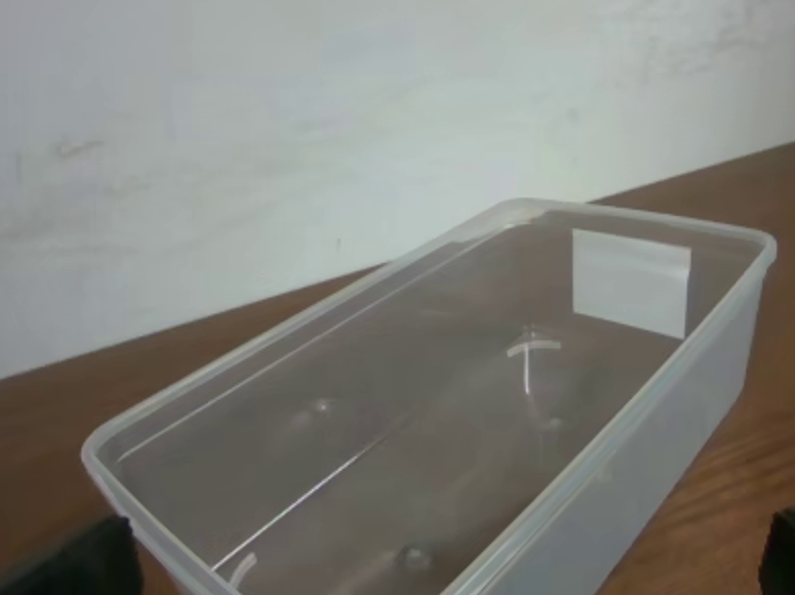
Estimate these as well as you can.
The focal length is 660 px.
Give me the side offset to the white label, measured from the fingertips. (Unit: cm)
right 11.2
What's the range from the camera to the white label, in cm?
42.5
